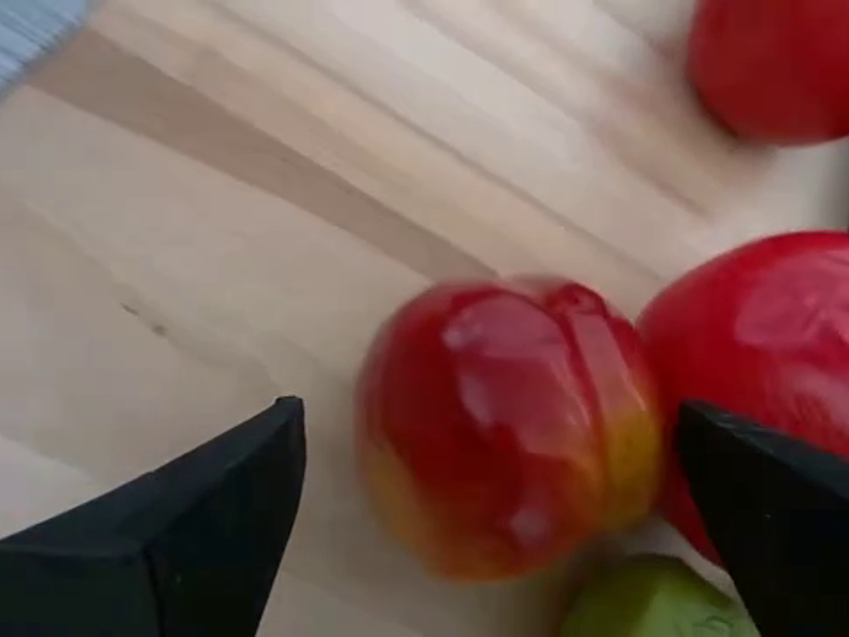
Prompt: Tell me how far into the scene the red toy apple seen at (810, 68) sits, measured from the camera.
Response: Looking through the camera, the red toy apple seen at (810, 68) is about 6.6 in away.

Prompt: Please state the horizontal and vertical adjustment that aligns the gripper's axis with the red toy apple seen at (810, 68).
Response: Relative to where the gripper currently aims, the red toy apple seen at (810, 68) lies 3.8 in right and 2.6 in up.

